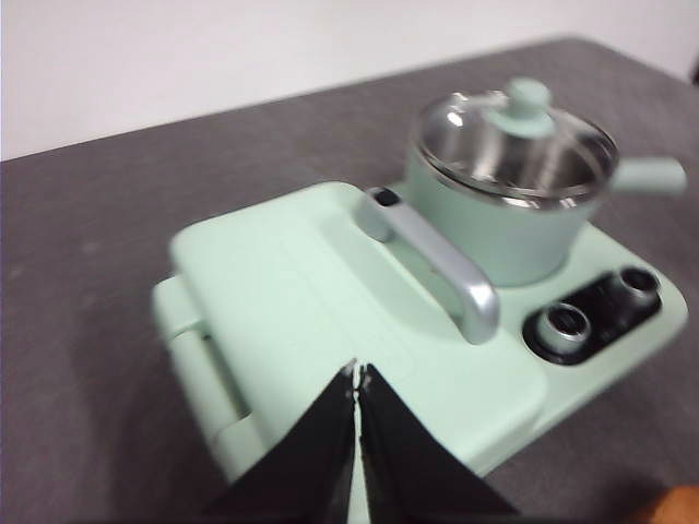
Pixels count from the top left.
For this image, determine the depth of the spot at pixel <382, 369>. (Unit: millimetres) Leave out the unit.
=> 300
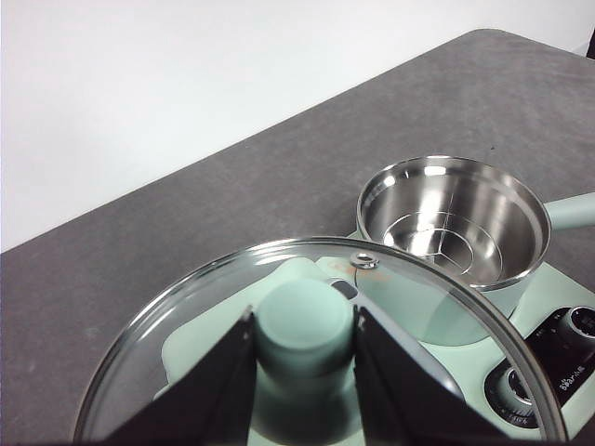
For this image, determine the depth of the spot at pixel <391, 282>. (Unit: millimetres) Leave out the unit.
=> 191
